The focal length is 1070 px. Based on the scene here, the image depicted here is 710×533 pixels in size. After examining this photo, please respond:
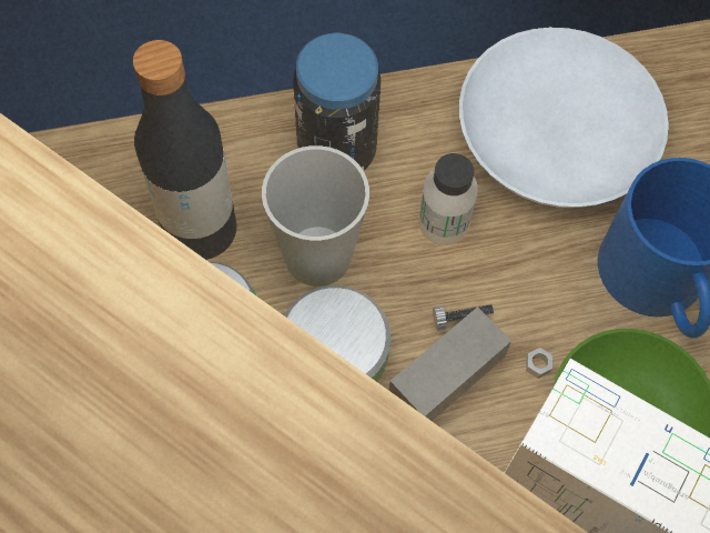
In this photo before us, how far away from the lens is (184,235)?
32.65 inches

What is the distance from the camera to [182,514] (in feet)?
0.97

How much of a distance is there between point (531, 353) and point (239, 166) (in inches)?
11.45

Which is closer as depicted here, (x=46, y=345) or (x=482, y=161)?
(x=46, y=345)

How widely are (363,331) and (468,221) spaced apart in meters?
0.13

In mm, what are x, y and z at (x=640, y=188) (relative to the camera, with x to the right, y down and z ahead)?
(222, -61, 825)

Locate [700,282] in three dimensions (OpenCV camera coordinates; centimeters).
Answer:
(25.3, 1.2, 77.4)

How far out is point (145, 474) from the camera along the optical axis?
0.984 feet

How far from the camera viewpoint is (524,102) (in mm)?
934

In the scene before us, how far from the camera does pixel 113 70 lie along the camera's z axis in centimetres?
177.0

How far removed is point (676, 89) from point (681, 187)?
0.15 m

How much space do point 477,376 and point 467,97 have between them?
0.798 feet

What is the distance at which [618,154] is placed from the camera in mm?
909

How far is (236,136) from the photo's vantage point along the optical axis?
91.9 centimetres

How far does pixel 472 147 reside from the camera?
0.87m

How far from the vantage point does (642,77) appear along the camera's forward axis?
2.981 ft

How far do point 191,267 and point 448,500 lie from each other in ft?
0.34

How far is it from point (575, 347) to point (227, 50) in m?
1.11

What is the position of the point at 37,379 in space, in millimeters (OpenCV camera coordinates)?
(-91, 32, 311)
